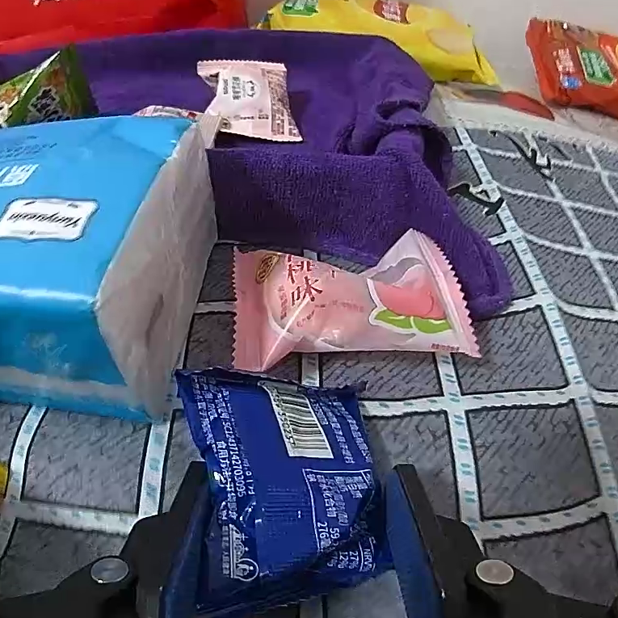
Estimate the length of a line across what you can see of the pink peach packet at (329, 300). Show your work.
Actual span ≈ 6.9 cm
Edge pixels: (235, 307), (462, 292)
Span in the image = √((462 − 235)² + (307 − 292)²) = 227 px
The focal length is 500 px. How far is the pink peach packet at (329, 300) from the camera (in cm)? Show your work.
Depth = focal length × actual span / span in the image = 500 × 6.9 / 227 = 15.2 cm
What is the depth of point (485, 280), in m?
0.166
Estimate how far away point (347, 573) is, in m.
0.103
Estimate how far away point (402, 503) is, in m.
0.102
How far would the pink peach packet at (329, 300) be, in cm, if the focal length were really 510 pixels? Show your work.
Depth = focal length × actual span / span in the image = 510 × 6.9 / 227 = 15.5 cm
